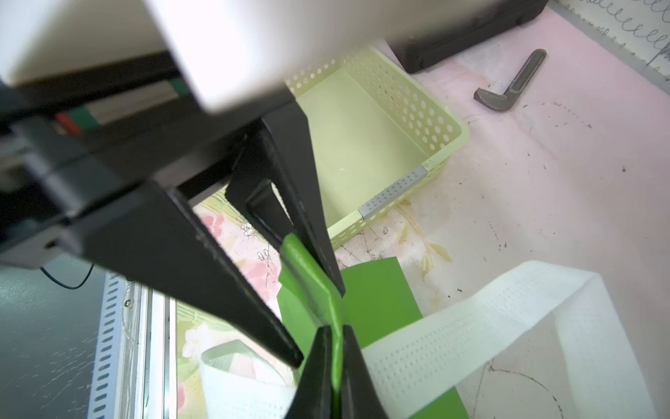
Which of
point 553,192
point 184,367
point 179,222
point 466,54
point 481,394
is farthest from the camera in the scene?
point 466,54

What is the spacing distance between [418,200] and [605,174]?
21.7 centimetres

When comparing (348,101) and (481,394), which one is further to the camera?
(348,101)

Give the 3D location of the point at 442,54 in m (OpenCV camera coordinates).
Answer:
(0.181, -0.227, 0.383)

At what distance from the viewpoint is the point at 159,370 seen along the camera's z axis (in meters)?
0.314

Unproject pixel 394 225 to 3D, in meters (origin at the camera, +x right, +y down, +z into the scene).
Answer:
(0.084, 0.026, 0.315)

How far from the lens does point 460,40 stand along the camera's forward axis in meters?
0.369

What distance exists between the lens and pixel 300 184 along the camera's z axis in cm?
8.1

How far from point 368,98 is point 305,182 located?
36.7 centimetres

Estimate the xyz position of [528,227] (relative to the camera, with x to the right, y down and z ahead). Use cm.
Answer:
(23.4, 2.5, 27.8)

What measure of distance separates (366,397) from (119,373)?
1.438 ft

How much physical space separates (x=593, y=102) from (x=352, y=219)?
0.369 m

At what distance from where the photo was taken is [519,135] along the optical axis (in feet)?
1.056

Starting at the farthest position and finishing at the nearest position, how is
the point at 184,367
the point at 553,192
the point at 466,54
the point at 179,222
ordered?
1. the point at 466,54
2. the point at 184,367
3. the point at 553,192
4. the point at 179,222

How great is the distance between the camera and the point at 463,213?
0.301 metres

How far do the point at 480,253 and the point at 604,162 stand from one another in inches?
7.36

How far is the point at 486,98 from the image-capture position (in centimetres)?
34.2

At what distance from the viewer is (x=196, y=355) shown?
311mm

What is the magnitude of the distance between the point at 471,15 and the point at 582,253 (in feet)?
1.074

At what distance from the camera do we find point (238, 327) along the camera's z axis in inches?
3.14

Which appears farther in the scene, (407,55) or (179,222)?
(407,55)

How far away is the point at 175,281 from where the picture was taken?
64 mm

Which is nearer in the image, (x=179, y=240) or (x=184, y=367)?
(x=179, y=240)
